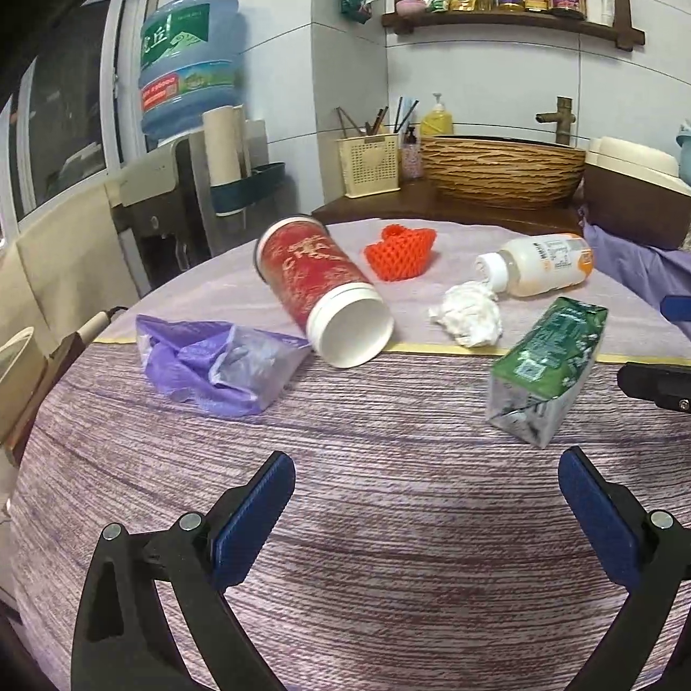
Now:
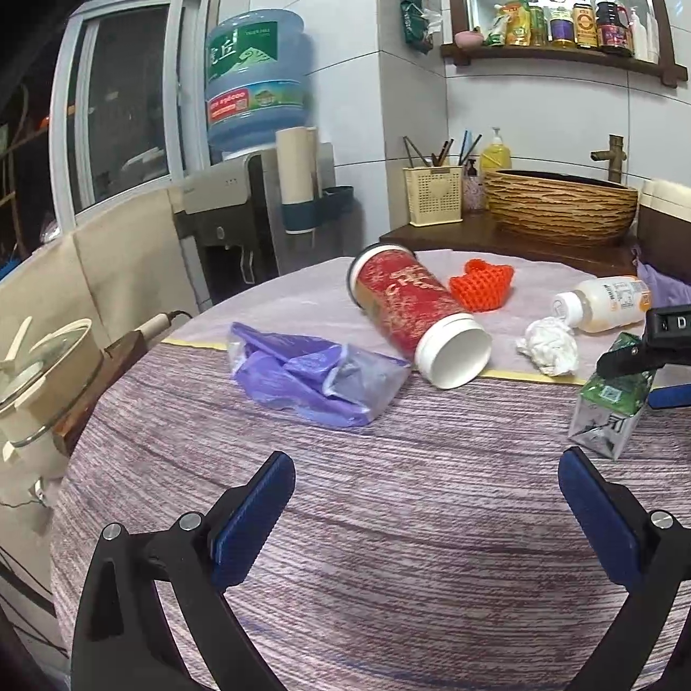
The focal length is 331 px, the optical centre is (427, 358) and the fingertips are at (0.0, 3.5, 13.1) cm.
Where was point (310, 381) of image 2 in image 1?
[200, 369]
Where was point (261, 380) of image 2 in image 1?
[161, 372]
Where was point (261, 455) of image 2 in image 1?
[164, 451]
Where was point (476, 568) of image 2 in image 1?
[365, 575]
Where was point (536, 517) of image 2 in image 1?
[437, 517]
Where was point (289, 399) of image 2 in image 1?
[187, 390]
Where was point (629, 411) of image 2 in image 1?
[551, 391]
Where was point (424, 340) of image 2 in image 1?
[312, 315]
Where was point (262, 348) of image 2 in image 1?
[160, 339]
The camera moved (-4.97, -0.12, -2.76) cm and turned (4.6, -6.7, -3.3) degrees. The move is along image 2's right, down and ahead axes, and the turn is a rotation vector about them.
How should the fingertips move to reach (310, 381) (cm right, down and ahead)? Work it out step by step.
Match in image 1: (200, 369)
Lens distortion: too large to triangulate
Estimated depth: about 23.7 cm
Right of the camera: about -8.7 cm
Down from the camera: about 1.7 cm
From the fingertips = (right, down, depth) - fingertips = (-8.7, 1.7, 23.7) - (0.0, 3.5, 13.1) = (-8.7, -1.8, 10.6) cm
If I closed now, would that point be between the fingertips? no
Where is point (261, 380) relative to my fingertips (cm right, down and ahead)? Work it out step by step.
Match in image 1: (161, 372)
Lens distortion: too large to triangulate
Estimated depth: about 25.0 cm
Right of the camera: about -13.8 cm
Down from the camera: about 1.8 cm
From the fingertips = (right, down, depth) - fingertips = (-13.8, 1.8, 25.0) - (0.0, 3.5, 13.1) = (-13.8, -1.7, 11.9) cm
If I closed now, would that point be between the fingertips? no
